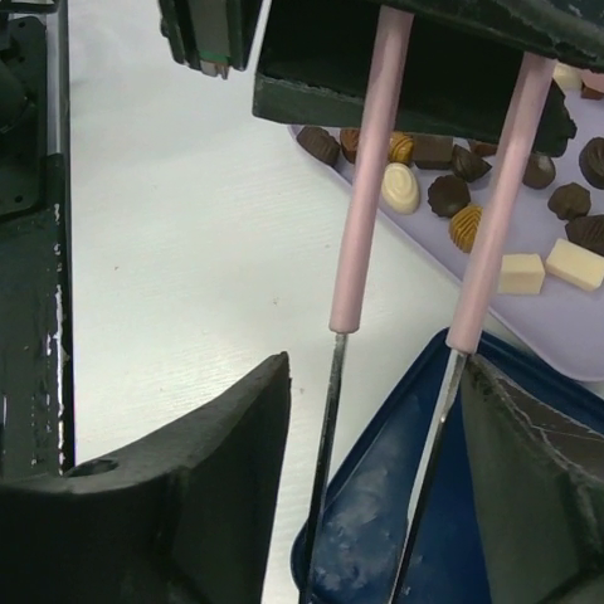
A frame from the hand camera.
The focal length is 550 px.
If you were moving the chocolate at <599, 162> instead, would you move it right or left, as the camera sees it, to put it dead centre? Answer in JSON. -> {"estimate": "left"}
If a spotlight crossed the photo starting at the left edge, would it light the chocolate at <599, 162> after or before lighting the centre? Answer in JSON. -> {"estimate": "after"}
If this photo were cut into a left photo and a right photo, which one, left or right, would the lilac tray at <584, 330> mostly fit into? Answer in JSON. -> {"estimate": "right"}
